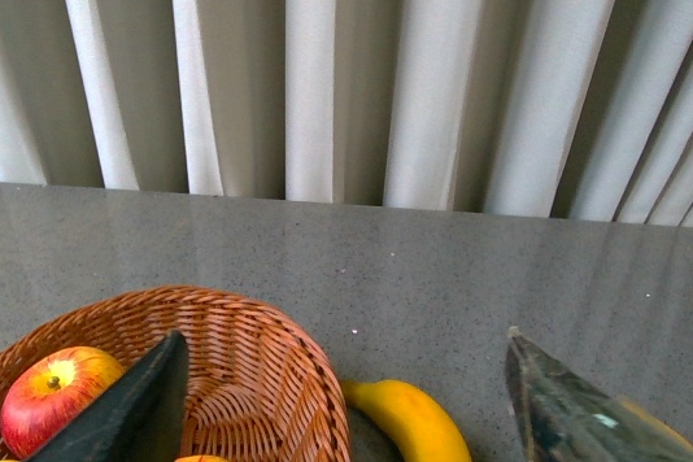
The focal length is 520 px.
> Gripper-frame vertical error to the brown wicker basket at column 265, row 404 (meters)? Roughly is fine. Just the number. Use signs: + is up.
-0.22
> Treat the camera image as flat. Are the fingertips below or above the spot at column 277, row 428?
above
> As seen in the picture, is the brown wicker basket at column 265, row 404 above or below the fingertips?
below
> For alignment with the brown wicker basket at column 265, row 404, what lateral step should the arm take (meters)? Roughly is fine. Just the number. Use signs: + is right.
-0.03
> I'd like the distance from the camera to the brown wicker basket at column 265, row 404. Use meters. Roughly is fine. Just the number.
0.37
